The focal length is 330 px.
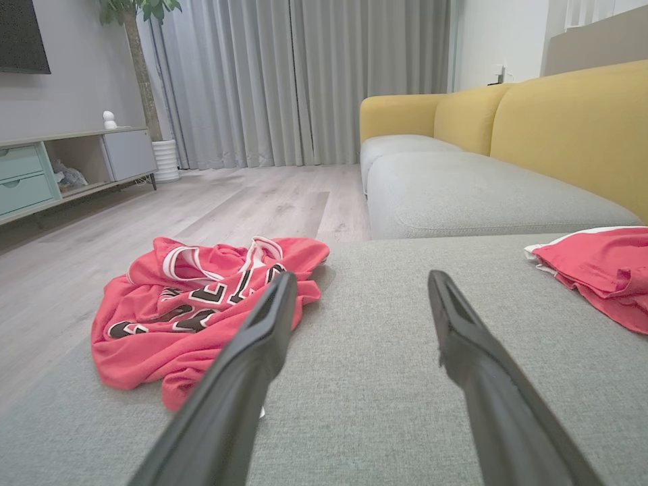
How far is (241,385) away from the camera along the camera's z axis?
0.217ft

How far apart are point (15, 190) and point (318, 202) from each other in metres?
1.57

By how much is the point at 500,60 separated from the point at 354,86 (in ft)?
5.59

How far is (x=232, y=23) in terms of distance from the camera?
3.40m

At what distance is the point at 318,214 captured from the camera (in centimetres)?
197.9

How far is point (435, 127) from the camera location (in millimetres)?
2688

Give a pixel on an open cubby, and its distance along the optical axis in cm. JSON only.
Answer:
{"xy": [82, 152], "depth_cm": 237.5}

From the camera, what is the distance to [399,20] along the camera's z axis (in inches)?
128.35

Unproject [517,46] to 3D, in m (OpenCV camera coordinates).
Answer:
(1.161, -1.192, 1.874)

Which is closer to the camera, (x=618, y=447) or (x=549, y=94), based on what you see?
(x=618, y=447)

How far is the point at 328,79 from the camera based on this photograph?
351.2cm

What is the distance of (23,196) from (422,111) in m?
2.64

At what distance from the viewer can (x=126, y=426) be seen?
0.749 feet

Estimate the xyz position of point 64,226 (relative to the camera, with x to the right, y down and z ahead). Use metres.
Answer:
(-1.538, -0.097, 2.100)

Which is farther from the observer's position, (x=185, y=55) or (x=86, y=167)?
(x=185, y=55)

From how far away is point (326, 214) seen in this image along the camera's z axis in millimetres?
1965

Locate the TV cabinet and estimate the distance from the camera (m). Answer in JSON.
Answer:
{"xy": [5, 181], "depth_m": 1.702}

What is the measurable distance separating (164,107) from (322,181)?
6.765 ft

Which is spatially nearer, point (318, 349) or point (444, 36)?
point (318, 349)
